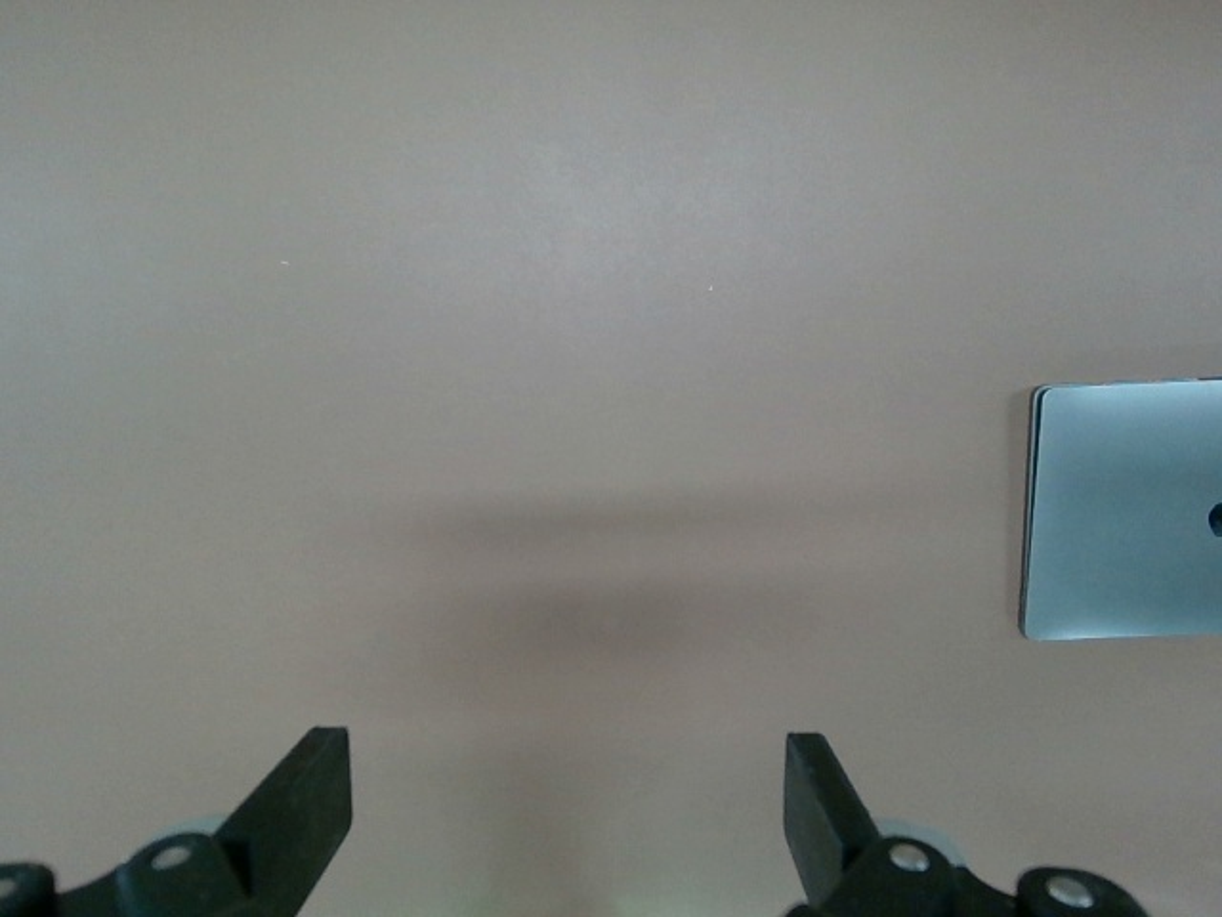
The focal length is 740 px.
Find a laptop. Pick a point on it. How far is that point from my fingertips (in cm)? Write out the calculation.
Where the fingertips would meet: at (570, 746), depth ≈ 16.4 cm
Laptop: at (1121, 543), depth ≈ 59.2 cm
Forward = object depth - fingertip depth = 59.2 - 16.4 = 42.8 cm
Right of the fingertips ≈ 41.8 cm
Down from the fingertips ≈ 0.0 cm
Distance = sqrt(forward^2 + right^2 + down^2) = sqrt(42.8^2 + 41.8^2 + 0.0^2) = 59.8 cm
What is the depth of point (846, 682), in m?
0.623
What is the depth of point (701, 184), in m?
0.553
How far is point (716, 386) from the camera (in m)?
0.580
